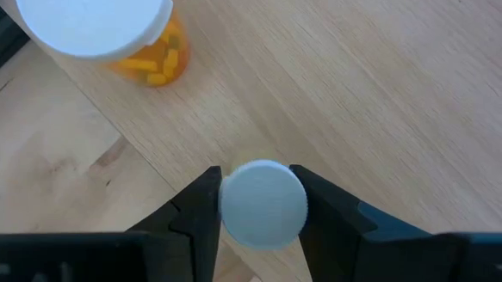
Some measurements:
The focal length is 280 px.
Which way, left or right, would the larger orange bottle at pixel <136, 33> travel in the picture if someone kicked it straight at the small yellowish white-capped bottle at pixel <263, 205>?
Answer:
right
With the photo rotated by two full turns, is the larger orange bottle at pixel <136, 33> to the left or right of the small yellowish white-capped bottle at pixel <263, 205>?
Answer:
left
